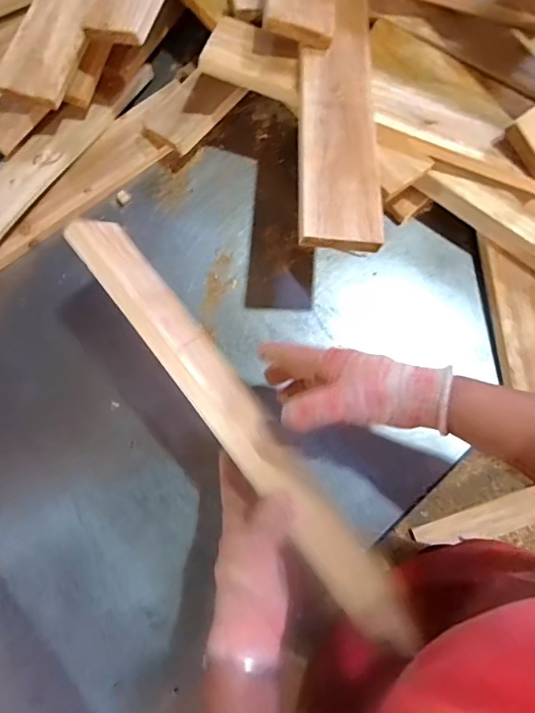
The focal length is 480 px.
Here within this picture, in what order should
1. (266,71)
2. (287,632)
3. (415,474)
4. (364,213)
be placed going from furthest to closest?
(415,474), (266,71), (364,213), (287,632)

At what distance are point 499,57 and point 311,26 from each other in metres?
0.283

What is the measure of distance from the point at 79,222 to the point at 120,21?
10.88 inches

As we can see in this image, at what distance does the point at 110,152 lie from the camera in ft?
2.070

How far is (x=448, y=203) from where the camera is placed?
609 millimetres

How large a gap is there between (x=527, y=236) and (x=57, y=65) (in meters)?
0.612

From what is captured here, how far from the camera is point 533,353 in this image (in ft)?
1.966

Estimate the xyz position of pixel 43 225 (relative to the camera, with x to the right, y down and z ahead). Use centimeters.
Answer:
(-29.8, -17.5, 60.4)

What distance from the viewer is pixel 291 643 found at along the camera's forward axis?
41.8 centimetres

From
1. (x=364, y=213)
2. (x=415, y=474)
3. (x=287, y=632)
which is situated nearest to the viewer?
(x=287, y=632)

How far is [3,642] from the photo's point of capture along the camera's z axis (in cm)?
54.2

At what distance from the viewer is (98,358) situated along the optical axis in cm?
59.1

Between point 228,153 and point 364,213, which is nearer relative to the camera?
point 364,213

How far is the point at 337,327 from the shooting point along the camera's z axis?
62.5cm

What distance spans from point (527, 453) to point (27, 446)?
0.531 meters

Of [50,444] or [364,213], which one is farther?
[50,444]

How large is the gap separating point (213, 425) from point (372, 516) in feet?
0.842

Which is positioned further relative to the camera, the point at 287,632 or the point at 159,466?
the point at 159,466

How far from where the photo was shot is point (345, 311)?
0.630 m

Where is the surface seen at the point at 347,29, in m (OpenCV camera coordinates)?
(0.095, -0.386, 0.546)

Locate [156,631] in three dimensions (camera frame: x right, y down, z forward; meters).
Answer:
(-0.126, 0.307, 0.552)

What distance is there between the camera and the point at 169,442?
583 millimetres

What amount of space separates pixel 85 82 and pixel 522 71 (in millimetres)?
574
